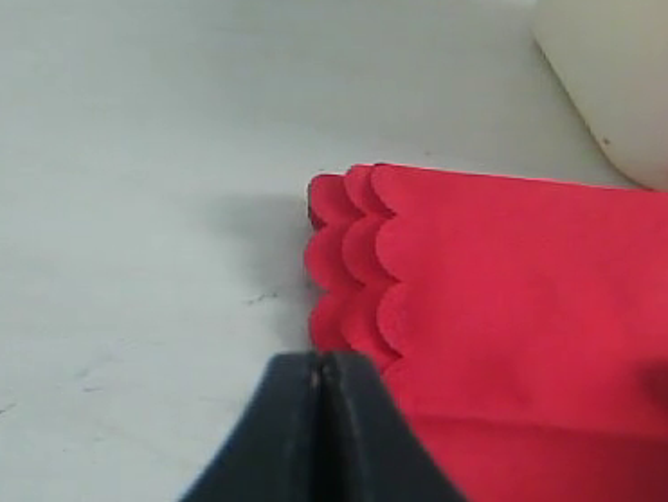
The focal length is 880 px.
depth order the surface at x=472, y=242 vs the surface at x=135, y=38 - farther: The surface at x=135, y=38
camera depth of the surface at x=424, y=333: 36 cm
the surface at x=370, y=126 distance to camera: 51 cm
the surface at x=560, y=17 distance from viewpoint: 55 cm
